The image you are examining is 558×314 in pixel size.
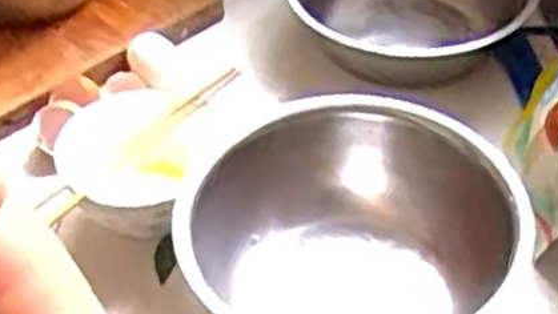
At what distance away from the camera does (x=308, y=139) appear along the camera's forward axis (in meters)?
0.73

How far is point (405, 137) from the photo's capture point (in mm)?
728

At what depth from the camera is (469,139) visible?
699 mm

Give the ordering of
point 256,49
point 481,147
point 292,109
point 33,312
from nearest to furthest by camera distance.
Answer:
1. point 33,312
2. point 481,147
3. point 292,109
4. point 256,49

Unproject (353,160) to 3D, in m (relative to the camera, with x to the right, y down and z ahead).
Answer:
(0.055, 0.002, 0.725)

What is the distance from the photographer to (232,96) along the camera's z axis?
0.77 m

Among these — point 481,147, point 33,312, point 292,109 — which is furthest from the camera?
point 292,109

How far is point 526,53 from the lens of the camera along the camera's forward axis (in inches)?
35.10

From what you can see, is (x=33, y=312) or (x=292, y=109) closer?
(x=33, y=312)

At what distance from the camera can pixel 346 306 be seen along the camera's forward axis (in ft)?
2.37

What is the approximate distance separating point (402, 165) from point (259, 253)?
12.5 centimetres

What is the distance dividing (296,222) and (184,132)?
122mm

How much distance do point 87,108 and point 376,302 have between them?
285 mm

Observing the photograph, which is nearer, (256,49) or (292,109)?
(292,109)

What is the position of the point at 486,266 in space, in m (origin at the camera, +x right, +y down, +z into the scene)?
(0.147, 0.078, 0.700)

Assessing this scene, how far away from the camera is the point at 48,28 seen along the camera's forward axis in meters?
0.89

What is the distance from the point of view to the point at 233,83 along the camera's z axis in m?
0.77

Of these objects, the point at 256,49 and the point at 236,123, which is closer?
the point at 236,123

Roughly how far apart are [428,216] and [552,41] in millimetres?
264

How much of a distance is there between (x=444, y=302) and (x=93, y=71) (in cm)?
37.2

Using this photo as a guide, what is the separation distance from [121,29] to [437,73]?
0.29m

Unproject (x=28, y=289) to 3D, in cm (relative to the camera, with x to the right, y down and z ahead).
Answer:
(-9.9, 5.2, 39.3)

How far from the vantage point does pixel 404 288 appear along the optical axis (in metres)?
0.73
